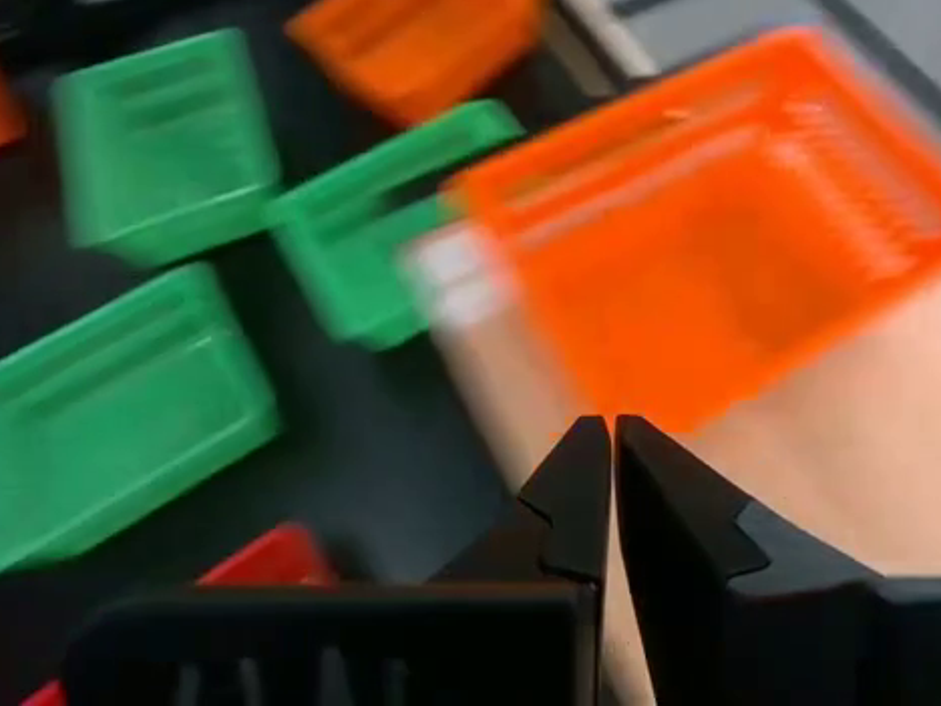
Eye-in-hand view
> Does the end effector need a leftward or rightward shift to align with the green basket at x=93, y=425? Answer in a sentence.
The green basket at x=93, y=425 is positioned to the gripper's left.
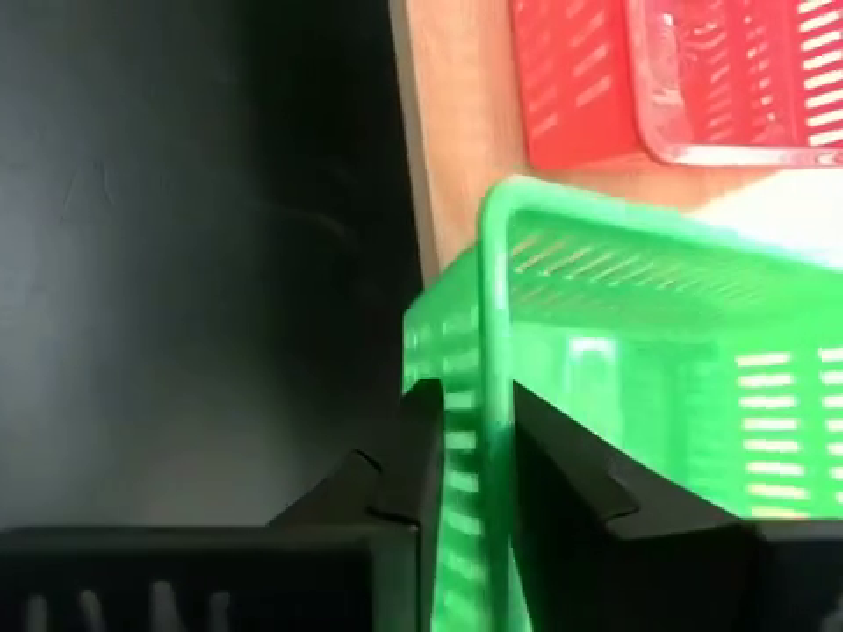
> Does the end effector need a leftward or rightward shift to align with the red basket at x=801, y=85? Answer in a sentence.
The red basket at x=801, y=85 is positioned to the gripper's right.
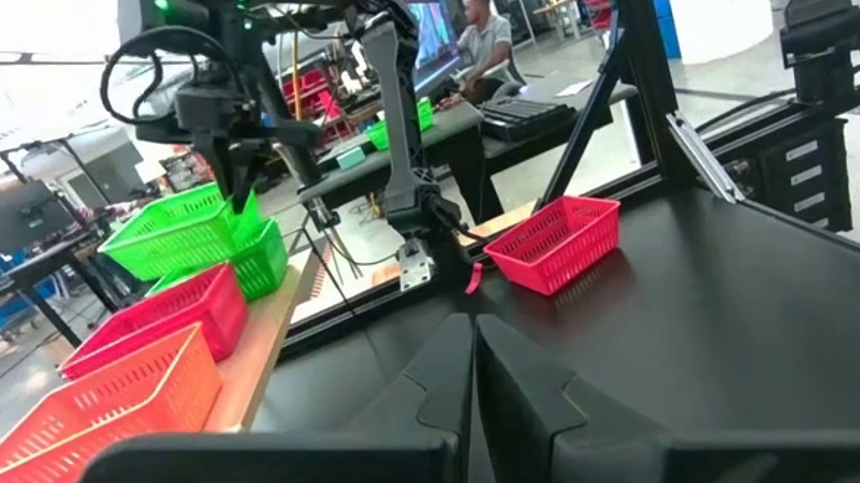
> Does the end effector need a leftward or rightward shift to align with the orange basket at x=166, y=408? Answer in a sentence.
The orange basket at x=166, y=408 is positioned to the gripper's left.
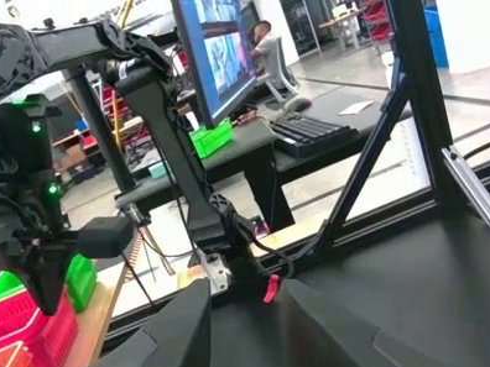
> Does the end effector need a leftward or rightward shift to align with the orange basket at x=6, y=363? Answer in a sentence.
The orange basket at x=6, y=363 is positioned to the gripper's left.
